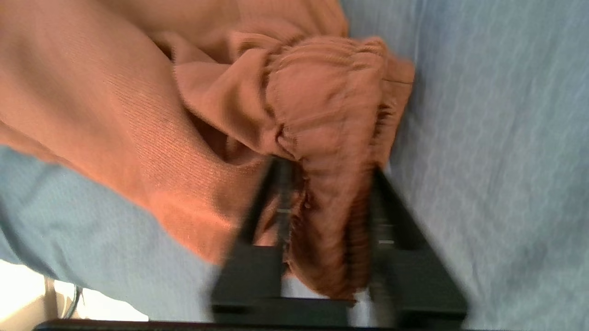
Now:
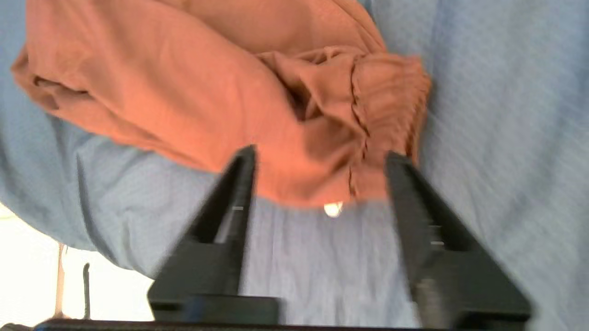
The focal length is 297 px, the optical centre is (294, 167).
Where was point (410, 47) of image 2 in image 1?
[384, 18]
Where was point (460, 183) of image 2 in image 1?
[453, 224]
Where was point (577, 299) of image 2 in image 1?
out of view
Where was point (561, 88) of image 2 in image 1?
out of view
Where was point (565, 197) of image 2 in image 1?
out of view
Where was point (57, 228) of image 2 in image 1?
out of view
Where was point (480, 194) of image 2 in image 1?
[480, 238]
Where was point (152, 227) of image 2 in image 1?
[84, 248]
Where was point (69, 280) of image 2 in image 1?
hidden
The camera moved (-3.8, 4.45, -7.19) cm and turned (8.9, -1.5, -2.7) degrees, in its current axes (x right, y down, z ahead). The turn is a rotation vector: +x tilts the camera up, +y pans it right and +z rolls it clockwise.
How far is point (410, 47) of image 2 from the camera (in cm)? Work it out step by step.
Same point in image 1: (384, 18)
Lens distortion: small
Without the rotation = (384, 18) rotated by (-8.9, 1.5, 2.7) degrees = (392, 75)
Disparity in y = 75 - 47 = 28 px
Pixels from centre = 75 - 167 = -92 px
Depth = (focal length · move down - pixels from centre · move ahead) / disparity = (297 · 4.45 - (-92) · (-7.19)) / 28 = (1321.65 - 661.48) / 28 = 660.17 / 28 = 23.6 cm
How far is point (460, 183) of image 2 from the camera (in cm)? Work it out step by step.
Same point in image 1: (453, 224)
Lens distortion: small
Without the rotation = (453, 224) rotated by (-8.9, 1.5, 2.7) degrees = (467, 283)
Disparity in y = 283 - 183 = 100 px
Pixels from centre = 283 - 167 = 116 px
Depth = (focal length · move down - pixels from centre · move ahead) / disparity = (297 · 4.45 - 116 · (-7.19)) / 100 = (1321.65 - (-834.04)) / 100 = 2155.69 / 100 = 21.6 cm
